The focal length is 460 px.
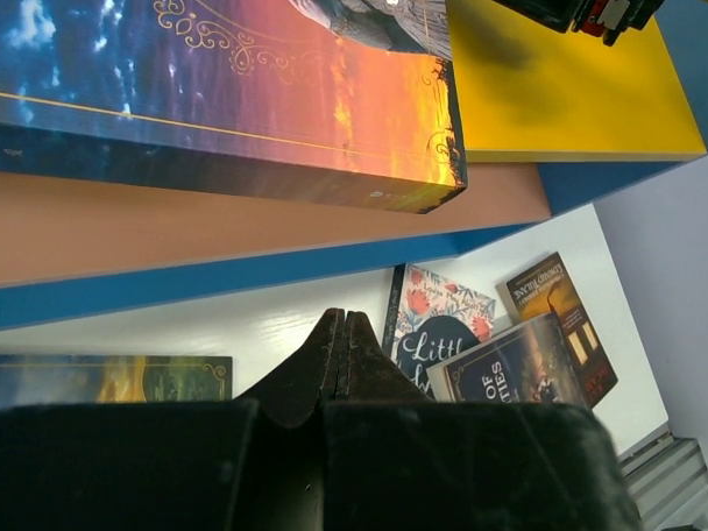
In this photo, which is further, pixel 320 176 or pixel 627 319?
pixel 627 319

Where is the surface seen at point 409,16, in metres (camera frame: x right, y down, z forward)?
(0.018, -0.082, 0.150)

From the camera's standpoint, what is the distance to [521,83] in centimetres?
22.1

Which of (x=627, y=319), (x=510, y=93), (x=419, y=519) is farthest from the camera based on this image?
(x=627, y=319)

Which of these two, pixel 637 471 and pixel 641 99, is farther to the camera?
pixel 637 471

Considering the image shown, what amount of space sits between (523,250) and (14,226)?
1.808 feet

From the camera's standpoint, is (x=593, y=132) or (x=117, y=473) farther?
(x=593, y=132)

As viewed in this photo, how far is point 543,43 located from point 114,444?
0.898 ft

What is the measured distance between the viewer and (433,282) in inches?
19.39

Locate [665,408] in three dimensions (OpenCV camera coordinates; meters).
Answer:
(0.499, 0.229, 0.710)

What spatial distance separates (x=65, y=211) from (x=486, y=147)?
206 millimetres

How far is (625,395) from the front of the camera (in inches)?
25.20

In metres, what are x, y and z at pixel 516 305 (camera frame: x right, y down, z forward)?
(0.201, 0.050, 0.559)

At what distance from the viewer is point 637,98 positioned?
0.284m

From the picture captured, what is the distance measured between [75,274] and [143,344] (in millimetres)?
150

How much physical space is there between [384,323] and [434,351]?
5.9cm

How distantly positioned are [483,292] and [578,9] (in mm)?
423

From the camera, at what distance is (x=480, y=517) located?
0.095 ft

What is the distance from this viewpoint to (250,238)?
275mm

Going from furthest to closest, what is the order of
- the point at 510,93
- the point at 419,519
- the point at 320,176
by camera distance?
the point at 510,93 > the point at 320,176 > the point at 419,519

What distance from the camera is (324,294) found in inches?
17.68

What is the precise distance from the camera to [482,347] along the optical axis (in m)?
0.468

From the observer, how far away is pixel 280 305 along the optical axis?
423mm
